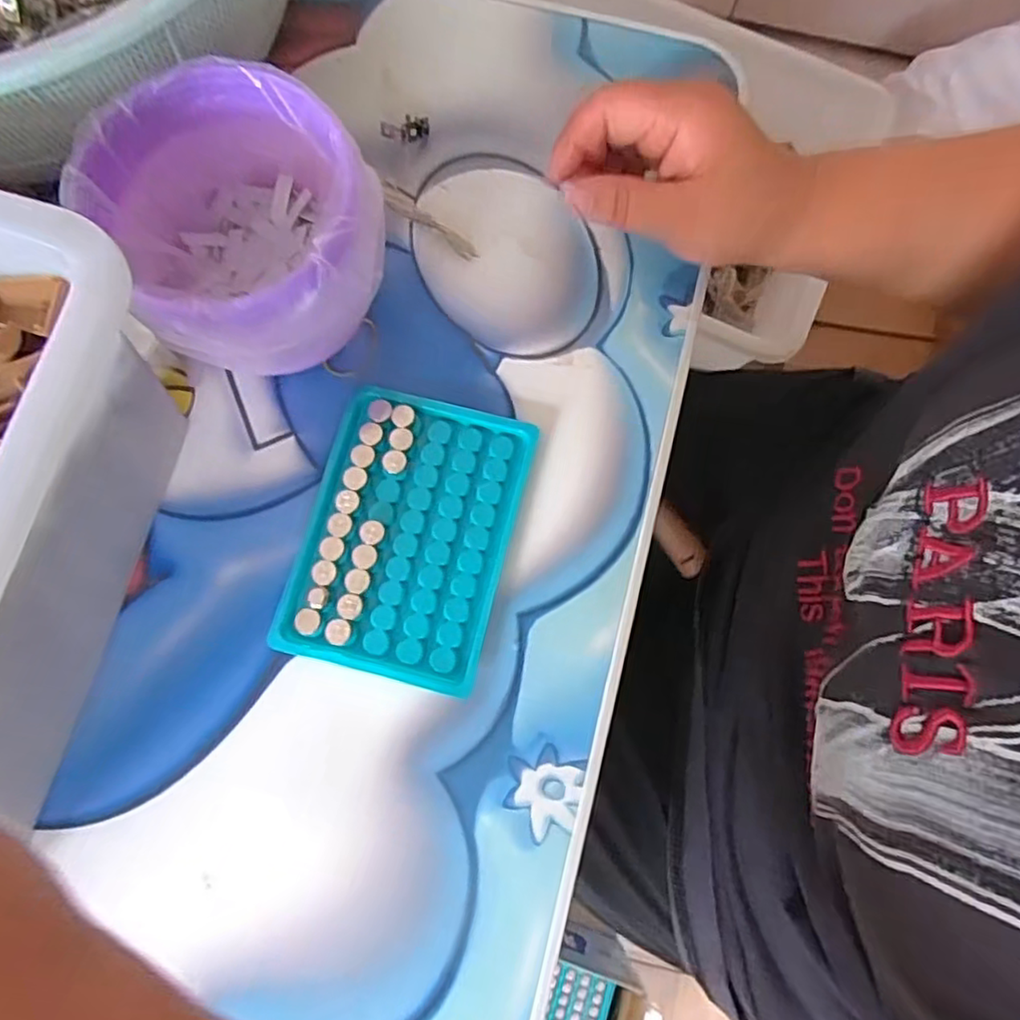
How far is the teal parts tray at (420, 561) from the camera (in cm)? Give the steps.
Edges: (440, 401), (367, 672)
Actual span ≈ 13.2 cm
Span in the image = √((440 - 367)² + (672 - 401)²) = 281 px
Focal length ≈ 640 px
Depth = focal length · actual span / span in the image = 640 · 13.2 / 281 = 30.1 cm
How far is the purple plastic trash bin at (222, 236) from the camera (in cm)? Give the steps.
Edges: (60, 203), (384, 203)
Actual span ≈ 14.6 cm
Span in the image = 384 - 60 = 324 px
Depth = focal length · actual span / span in the image = 640 · 14.6 / 324 = 28.8 cm
